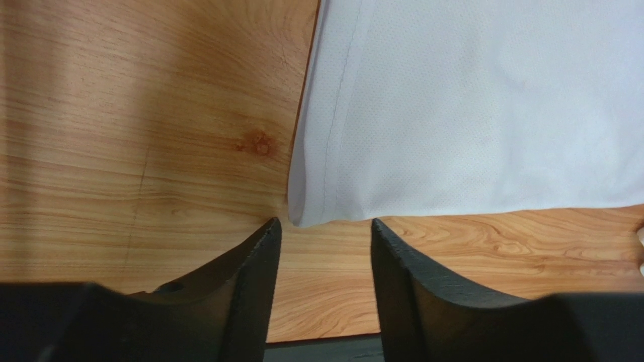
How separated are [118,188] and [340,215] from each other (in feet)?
0.32

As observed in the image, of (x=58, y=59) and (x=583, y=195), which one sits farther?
(x=583, y=195)

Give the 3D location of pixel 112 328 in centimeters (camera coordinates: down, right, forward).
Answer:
(1.7, -2.5, 3.8)

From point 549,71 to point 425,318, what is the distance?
17.0 cm

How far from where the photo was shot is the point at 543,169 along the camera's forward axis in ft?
0.69

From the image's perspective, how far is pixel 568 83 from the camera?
0.600ft

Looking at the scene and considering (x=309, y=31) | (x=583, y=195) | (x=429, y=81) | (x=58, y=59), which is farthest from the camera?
(x=583, y=195)

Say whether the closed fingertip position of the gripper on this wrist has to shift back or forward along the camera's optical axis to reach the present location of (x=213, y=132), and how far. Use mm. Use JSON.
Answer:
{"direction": "back", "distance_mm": 25}

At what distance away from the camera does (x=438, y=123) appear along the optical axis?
0.530ft

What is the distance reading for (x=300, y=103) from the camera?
0.13 meters

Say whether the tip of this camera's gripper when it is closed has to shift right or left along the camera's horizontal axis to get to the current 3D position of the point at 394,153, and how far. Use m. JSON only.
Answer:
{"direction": "right", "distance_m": 0.034}

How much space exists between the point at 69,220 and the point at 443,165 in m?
0.17

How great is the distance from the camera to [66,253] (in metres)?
0.12

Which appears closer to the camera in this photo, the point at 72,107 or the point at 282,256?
the point at 72,107

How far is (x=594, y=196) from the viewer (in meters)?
0.25

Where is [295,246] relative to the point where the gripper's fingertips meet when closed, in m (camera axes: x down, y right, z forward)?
(0.012, -0.015, 0.014)

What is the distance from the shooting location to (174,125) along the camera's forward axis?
0.12m

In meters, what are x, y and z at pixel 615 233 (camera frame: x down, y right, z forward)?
(0.044, 0.260, 0.291)

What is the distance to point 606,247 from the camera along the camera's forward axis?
0.30 meters

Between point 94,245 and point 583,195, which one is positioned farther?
point 583,195

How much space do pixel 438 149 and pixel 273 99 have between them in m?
0.09

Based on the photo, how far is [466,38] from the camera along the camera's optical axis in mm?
145

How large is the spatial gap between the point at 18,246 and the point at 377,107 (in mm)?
148

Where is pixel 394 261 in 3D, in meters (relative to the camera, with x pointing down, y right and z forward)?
(0.023, 0.020, 0.096)

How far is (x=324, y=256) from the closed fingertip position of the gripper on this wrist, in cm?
3.1

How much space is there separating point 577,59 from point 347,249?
16.3 centimetres

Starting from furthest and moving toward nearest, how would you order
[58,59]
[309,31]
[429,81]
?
[429,81] → [309,31] → [58,59]
